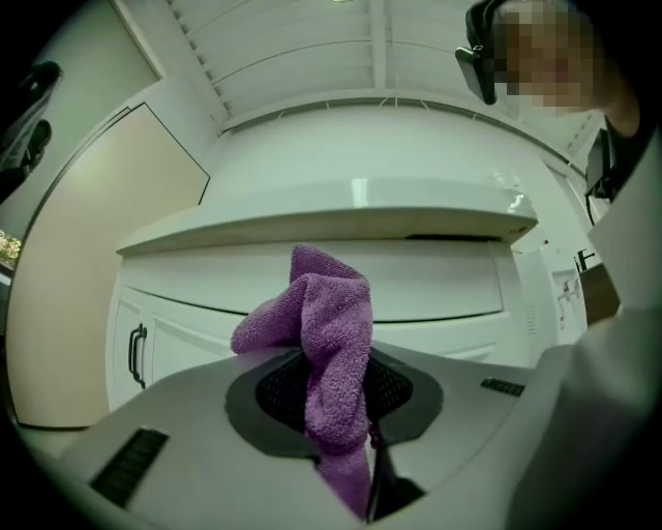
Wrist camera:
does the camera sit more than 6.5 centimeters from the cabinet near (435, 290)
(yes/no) Yes
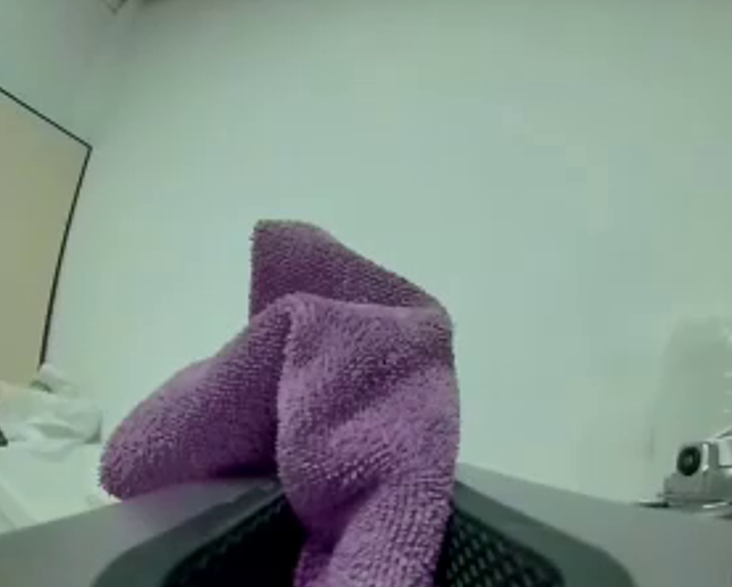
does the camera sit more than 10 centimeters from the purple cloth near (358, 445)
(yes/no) No
